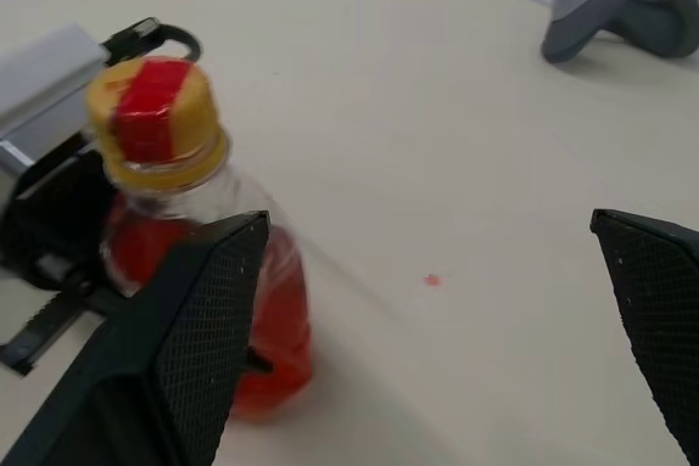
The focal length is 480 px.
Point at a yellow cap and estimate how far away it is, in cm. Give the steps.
Location: (161, 136)
Endpoints: (137, 60), (176, 188)
Size in the image = sqrt((176 - 137)^2 + (188 - 60)^2) = 134 px
Physical size: about 3.2 cm
Distance from the camera = focal length * physical size / size in the image = 480 * 3.2 / 134 = 11.5 cm
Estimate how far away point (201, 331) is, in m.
0.068
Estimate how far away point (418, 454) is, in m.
0.209
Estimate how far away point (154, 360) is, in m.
0.056
